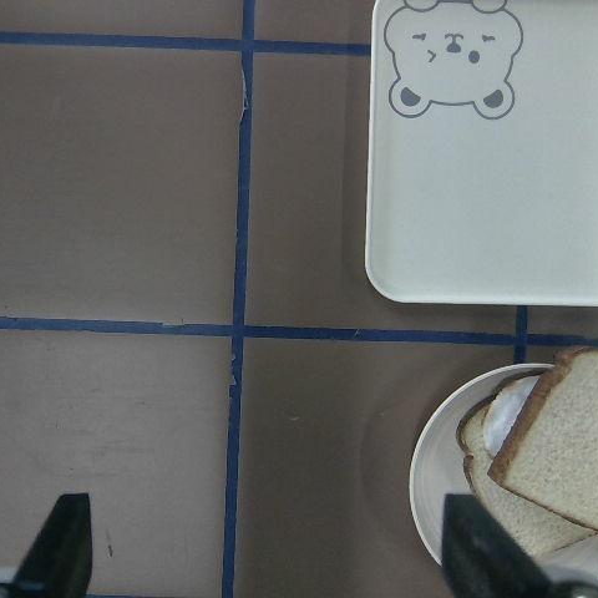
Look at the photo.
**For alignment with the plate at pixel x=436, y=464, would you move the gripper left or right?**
right

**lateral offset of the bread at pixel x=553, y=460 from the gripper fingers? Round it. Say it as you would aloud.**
right by twenty-five centimetres

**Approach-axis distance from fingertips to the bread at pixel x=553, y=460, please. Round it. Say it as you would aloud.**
twenty-eight centimetres

